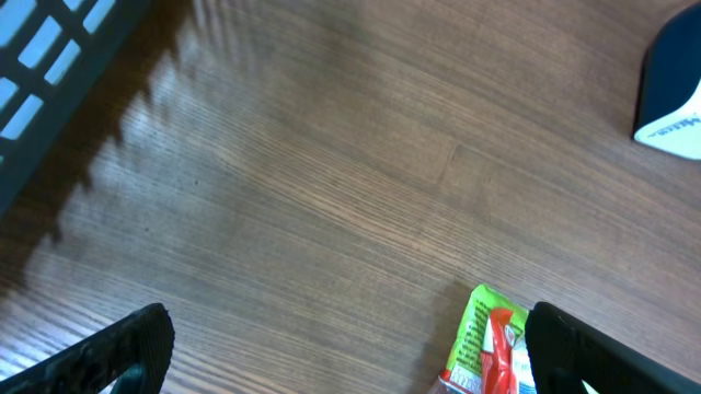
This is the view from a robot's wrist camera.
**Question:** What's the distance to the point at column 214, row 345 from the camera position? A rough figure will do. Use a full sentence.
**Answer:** Relative to the camera, the point at column 214, row 345 sits at a depth of 24 centimeters.

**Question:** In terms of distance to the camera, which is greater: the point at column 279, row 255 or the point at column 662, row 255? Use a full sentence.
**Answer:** Of the point at column 279, row 255 and the point at column 662, row 255, the more remote from the camera is the point at column 662, row 255.

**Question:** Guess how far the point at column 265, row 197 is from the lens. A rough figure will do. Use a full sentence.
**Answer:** The z-distance from the camera to the point at column 265, row 197 is 26 centimeters.

